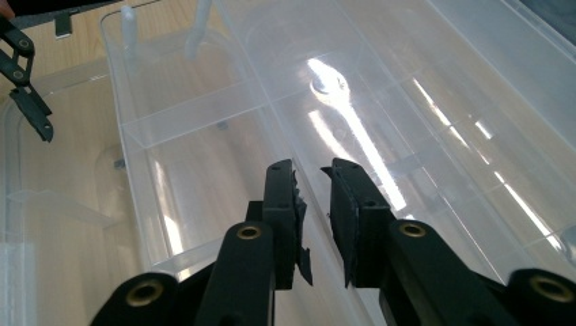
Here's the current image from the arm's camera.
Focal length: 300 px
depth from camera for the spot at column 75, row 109 361 millimetres
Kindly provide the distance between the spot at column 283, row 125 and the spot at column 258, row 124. 28 millimetres
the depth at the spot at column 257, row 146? 328 millimetres
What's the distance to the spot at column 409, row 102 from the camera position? 346 millimetres
